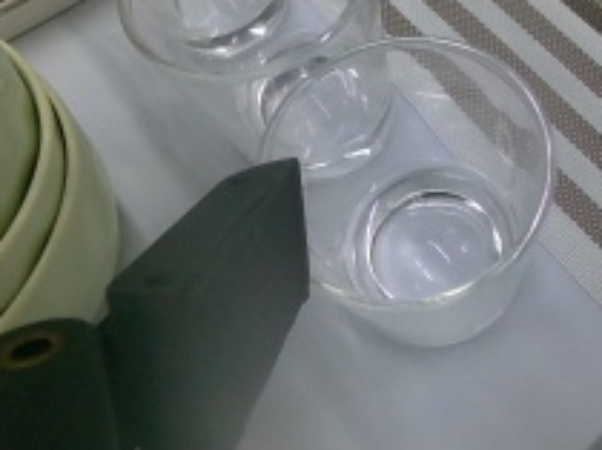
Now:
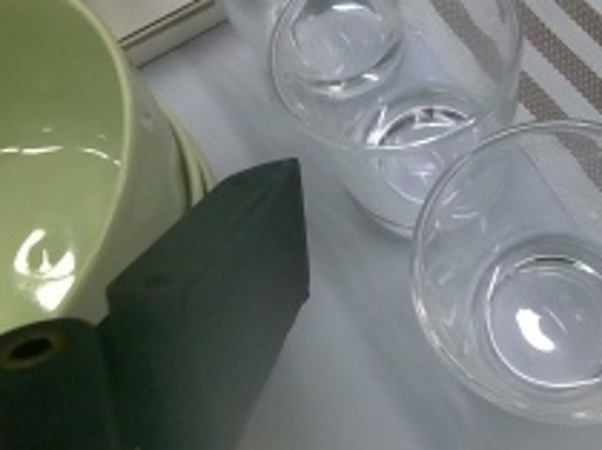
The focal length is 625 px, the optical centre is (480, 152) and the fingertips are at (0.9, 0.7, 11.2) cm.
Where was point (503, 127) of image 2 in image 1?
[359, 42]
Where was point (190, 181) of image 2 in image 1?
[40, 124]
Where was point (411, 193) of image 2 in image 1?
[300, 140]
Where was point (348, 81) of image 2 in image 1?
[232, 41]
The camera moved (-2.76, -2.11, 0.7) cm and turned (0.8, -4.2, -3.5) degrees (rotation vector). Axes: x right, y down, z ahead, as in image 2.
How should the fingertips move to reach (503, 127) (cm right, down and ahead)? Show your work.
In image 1: (359, 42)
Lens distortion: small
With the camera's turn undone = (359, 42) rotated by (-0.8, 4.2, 3.5) degrees = (413, 46)
Disparity in x = 413 - 503 = -90 px
Pixels from centre = 413 - 480 = -67 px
Depth = (focal length × move right - pixels from centre × move ahead) / disparity = (625 × (-2.76) - (-67) × 0.7) / (-90) = (-1725 - (-46.9)) / (-90) = -1678.1 / (-90) = 18.6 cm
Right of the camera = (x - centre x) × depth / focal length = (503 - 480) × 18.6 / 625 = 0.7 cm
Down from the camera = (y - centre y) × depth / focal length = (127 - 152) × 18.6 / 625 = -0.7 cm
From the fingertips = (right, down, depth) - fingertips = (0.7, -0.7, 18.6) - (0.9, 0.7, 11.2) = (-0.2, -1.4, 7.4) cm
Between the fingers? no
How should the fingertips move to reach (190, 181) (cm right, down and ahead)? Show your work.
In image 1: (40, 124)
Lens distortion: small
With the camera's turn undone = (40, 124) rotated by (-0.8, 4.2, 3.5) degrees = (108, 110)
Disparity in x = 108 - 190 = -82 px
Pixels from centre = 108 - 480 = -372 px
Depth = (focal length × move right - pixels from centre × move ahead) / disparity = (625 × (-2.76) - (-372) × 0.7) / (-82) = (-1725 - (-260.4)) / (-82) = -1464.6 / (-82) = 17.9 cm
Right of the camera = (x - centre x) × depth / focal length = (190 - 480) × 17.9 / 625 = -8.3 cm
Down from the camera = (y - centre y) × depth / focal length = (181 - 152) × 17.9 / 625 = 0.8 cm
From the fingertips = (right, down, depth) - fingertips = (-8.3, 0.8, 17.9) - (0.9, 0.7, 11.2) = (-9.2, 0.1, 6.7) cm
Between the fingers? no
